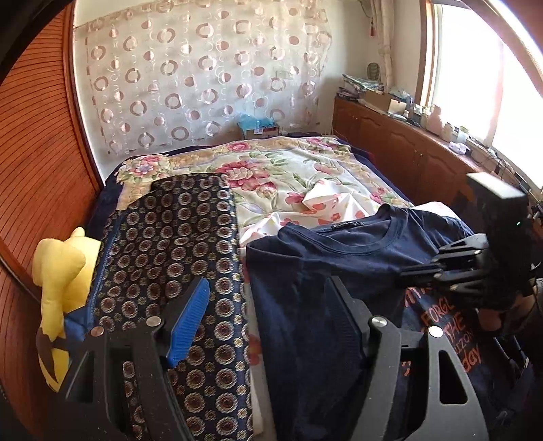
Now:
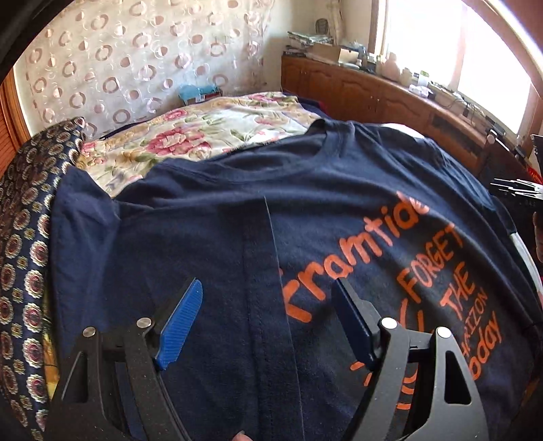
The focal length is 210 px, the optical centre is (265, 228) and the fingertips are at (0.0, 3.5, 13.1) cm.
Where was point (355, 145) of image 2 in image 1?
[407, 228]
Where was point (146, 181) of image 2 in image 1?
[283, 241]
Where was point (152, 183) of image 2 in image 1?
[288, 244]
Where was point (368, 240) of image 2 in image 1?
[409, 294]
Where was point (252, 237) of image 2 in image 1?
[348, 290]
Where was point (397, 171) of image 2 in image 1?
[430, 248]
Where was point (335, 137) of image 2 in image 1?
[396, 222]
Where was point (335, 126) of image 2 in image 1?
[395, 211]
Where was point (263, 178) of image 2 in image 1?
[357, 252]
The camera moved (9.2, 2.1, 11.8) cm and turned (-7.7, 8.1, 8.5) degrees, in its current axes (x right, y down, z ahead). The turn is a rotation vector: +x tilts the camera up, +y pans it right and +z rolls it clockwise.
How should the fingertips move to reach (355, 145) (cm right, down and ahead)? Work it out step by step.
Match in image 1: (407, 228)
Lens distortion: too large to triangulate
Estimated depth ≈ 22.2 cm
Right of the camera ≈ 10.8 cm
Down from the camera ≈ -10.1 cm
From the fingertips = (right, down, depth) - fingertips = (10.8, -10.1, 22.2) - (0.0, 3.5, 13.1) = (10.8, -13.6, 9.1) cm
Between the fingers? no
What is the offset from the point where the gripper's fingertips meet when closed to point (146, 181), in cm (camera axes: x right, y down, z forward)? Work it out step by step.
Match in image 1: (283, 241)
Lens distortion: too large to triangulate
Estimated depth ≈ 17.1 cm
Right of the camera ≈ -11.3 cm
Down from the camera ≈ -4.5 cm
From the fingertips = (right, down, depth) - fingertips = (-11.3, -4.5, 17.1) - (0.0, 3.5, 13.1) = (-11.3, -8.0, 4.0) cm
Between the fingers? no
